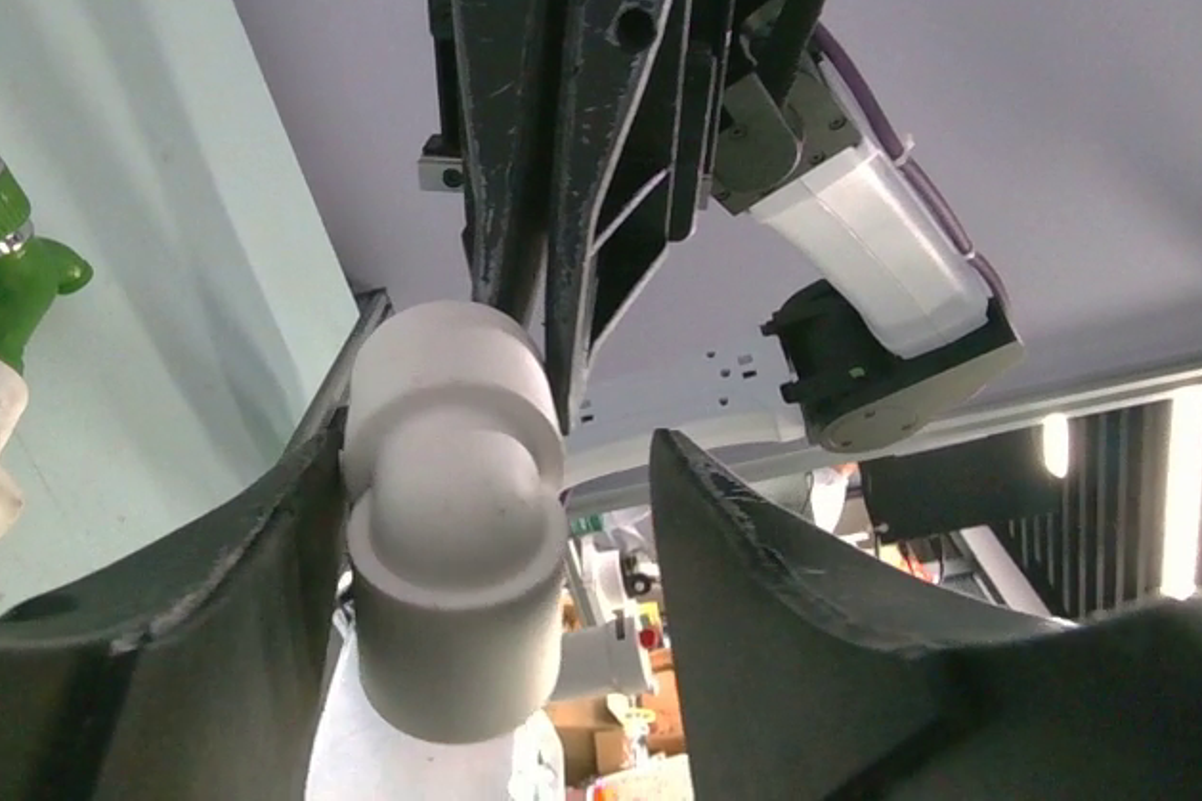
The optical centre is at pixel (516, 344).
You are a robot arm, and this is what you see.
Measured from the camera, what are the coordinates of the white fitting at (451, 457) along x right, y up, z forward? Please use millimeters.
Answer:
(-9, -16, 117)
